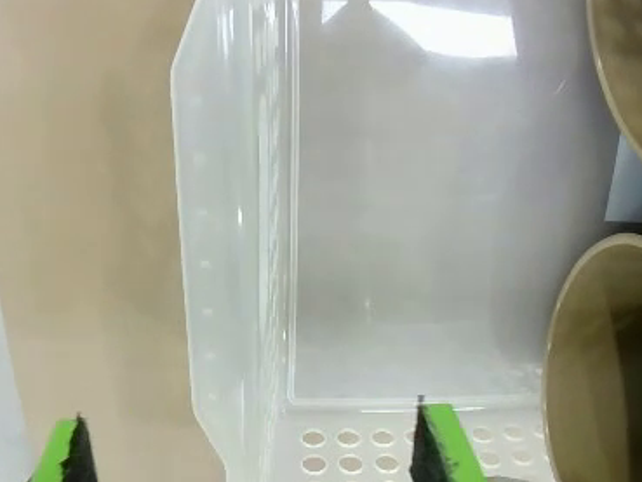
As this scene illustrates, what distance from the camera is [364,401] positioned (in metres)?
0.219

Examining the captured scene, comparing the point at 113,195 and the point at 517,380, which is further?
the point at 517,380

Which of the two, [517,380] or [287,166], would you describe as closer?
[287,166]

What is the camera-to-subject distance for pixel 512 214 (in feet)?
0.630

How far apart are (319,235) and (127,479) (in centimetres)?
12.8

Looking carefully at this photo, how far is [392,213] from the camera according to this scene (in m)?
0.190

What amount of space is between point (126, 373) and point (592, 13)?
186mm

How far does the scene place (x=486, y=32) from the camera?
0.554 ft

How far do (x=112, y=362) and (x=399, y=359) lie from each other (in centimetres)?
9.9

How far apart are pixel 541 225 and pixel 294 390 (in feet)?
0.327

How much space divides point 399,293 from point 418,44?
78 millimetres

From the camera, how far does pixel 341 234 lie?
0.629ft

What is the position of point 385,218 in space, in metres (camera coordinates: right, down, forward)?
(0.020, -0.007, 0.190)

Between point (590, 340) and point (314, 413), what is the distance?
0.098 m

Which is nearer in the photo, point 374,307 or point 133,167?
point 133,167

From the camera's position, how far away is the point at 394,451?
0.204 meters

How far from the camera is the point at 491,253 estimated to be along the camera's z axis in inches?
7.76

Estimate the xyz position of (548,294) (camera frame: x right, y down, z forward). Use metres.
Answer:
(0.078, 0.018, 0.205)

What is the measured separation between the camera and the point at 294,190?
0.185 meters

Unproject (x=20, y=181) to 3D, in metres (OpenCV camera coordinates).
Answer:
(-0.092, -0.019, 0.179)

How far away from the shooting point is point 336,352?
20.9 cm
